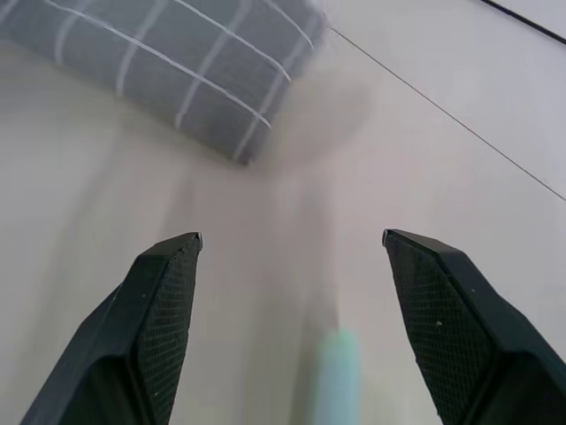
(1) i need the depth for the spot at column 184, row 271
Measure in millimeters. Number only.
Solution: 85
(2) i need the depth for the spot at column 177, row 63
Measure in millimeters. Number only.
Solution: 177
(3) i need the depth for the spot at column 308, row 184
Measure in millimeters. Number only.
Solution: 200
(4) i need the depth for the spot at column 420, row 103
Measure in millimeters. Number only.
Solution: 270
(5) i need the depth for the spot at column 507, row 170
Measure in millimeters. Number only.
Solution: 237
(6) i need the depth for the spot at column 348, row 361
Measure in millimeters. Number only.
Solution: 144
